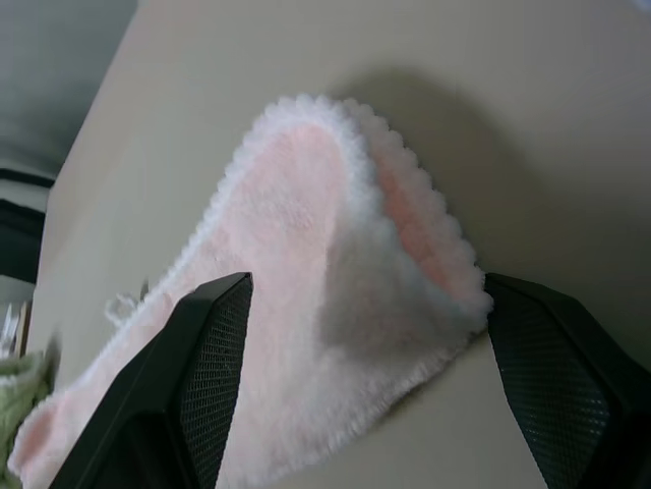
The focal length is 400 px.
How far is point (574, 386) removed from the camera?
2.55 inches

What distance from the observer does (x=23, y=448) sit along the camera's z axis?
30.1 cm

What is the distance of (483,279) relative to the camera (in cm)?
8.7

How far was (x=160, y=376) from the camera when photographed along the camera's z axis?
0.201ft

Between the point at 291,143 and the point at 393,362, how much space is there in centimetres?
7.5

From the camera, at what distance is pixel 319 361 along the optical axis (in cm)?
11.2

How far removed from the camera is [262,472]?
0.448 ft

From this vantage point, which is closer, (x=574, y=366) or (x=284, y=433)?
(x=574, y=366)

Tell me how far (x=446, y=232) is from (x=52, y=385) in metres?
0.492

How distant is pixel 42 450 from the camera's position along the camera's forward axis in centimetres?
29.4

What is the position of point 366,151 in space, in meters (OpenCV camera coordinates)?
(0.012, -0.024, 0.104)

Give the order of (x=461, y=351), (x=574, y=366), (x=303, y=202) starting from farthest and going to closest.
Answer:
(x=303, y=202) > (x=461, y=351) > (x=574, y=366)

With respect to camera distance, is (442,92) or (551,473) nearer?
(551,473)

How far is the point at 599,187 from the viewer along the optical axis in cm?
8.5

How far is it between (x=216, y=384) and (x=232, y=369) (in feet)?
0.040

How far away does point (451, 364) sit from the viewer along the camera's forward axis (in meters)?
0.093

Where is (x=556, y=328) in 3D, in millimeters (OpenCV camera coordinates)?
(41, 15, 69)

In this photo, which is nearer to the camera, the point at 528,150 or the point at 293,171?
the point at 528,150

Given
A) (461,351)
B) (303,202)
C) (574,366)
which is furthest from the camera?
(303,202)

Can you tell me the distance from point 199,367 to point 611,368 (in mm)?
65

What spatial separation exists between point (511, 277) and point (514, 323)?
0.40 inches

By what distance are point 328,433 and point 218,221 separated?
0.095m

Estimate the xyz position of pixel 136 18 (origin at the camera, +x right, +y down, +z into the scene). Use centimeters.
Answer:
(-19.4, -23.8, 42.2)
